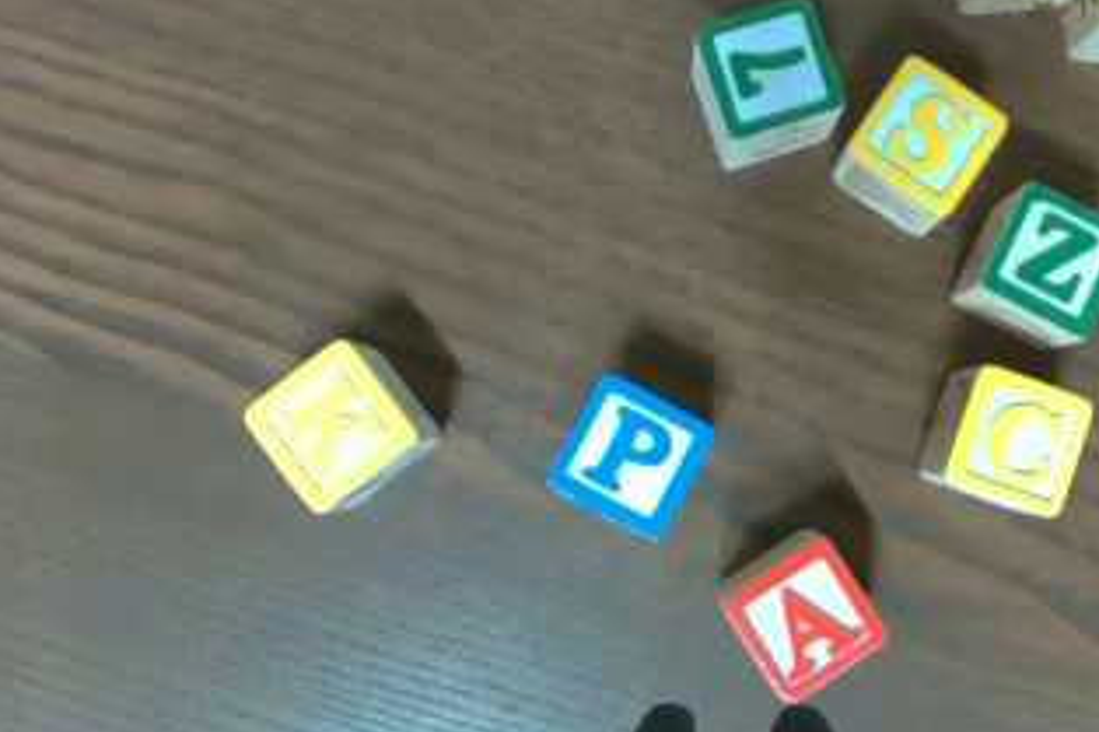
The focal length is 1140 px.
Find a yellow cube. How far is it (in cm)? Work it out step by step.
Pixel: (341, 422)
Endpoints: (281, 471), (404, 379)
Apparent size = sqrt((404 - 281)^2 + (471 - 379)^2) = 154 px
Actual size ≈ 3.5 cm
Distance from the camera = focal length * actual size / apparent size = 1140 * 3.5 / 154 = 25.9 cm
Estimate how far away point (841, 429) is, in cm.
30.2
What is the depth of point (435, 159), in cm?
30.1
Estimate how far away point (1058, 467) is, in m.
0.273
